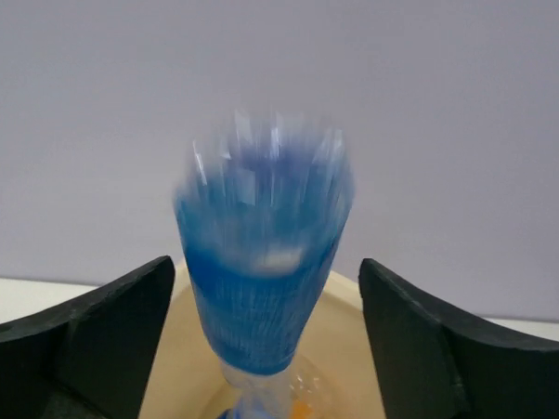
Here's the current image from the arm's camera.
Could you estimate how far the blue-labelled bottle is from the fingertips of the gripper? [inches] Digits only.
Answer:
0.3
